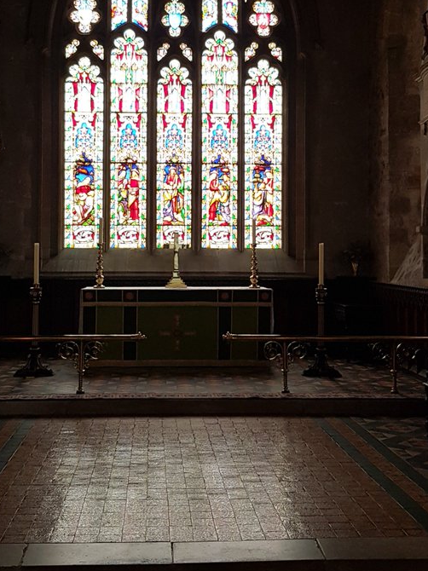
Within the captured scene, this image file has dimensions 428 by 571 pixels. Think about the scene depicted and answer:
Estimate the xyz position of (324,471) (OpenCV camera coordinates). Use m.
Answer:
(0.69, 1.15, 5.22)

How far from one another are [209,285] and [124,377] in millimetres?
2766

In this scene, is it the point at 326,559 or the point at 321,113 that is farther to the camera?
the point at 321,113

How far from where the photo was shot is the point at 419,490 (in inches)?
192

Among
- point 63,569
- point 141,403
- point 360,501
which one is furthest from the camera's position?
point 141,403

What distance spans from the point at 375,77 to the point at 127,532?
8.27m

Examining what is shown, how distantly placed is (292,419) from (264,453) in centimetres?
121

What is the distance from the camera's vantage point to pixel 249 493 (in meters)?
4.76

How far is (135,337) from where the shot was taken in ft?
24.9

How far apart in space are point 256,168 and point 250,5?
2340 mm

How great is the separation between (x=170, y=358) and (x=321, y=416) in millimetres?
2494

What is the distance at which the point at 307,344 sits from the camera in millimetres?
10730

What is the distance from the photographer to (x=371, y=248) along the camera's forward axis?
11.1 m

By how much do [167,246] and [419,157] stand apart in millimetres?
3567

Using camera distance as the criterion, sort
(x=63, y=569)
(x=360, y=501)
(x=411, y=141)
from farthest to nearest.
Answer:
1. (x=411, y=141)
2. (x=360, y=501)
3. (x=63, y=569)

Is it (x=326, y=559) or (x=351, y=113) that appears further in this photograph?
(x=351, y=113)

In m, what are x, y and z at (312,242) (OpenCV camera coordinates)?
(1.35, -0.60, 11.17)

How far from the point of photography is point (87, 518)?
430 cm

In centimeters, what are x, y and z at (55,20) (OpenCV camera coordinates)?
(-219, -367, 1091)

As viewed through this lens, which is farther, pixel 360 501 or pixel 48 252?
pixel 48 252

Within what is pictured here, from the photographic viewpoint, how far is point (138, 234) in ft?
36.9

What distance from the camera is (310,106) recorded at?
11.2 meters

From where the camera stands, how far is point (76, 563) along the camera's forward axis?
3.68 metres
